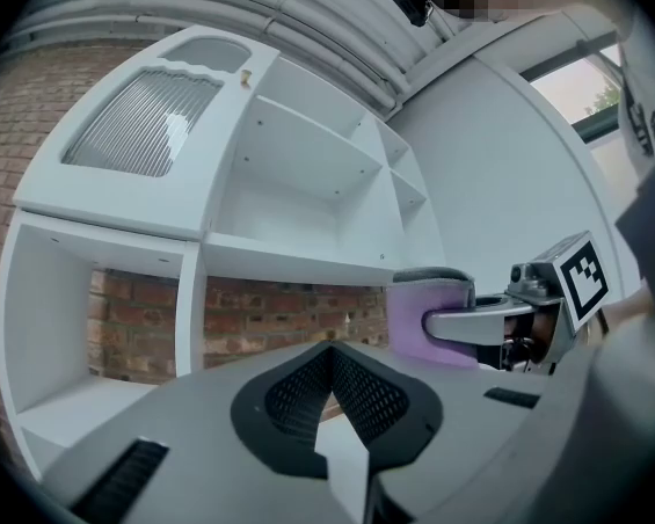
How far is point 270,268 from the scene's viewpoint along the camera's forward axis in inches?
12.30

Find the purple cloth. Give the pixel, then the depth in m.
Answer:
(408,319), 0.165 m

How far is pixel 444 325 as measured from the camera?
0.144 metres

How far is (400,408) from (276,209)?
54.0 cm

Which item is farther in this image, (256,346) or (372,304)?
(372,304)

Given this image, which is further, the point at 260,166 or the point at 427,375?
the point at 260,166

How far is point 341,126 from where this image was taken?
2.014ft

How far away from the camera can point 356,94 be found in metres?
0.927

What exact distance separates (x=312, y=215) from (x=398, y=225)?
0.291 meters

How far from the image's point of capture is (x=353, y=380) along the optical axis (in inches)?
3.29

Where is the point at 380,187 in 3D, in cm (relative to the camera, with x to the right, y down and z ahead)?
(15.8, -22.2, 47.9)

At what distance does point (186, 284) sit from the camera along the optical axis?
0.513ft

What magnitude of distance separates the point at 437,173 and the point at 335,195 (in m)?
0.747

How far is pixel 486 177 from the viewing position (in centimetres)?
65.6

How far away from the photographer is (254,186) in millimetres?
484

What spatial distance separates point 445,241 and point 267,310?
3.024 feet

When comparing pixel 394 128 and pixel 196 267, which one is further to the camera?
pixel 394 128

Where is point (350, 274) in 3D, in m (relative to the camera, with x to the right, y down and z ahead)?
(0.053, 0.028, 0.394)
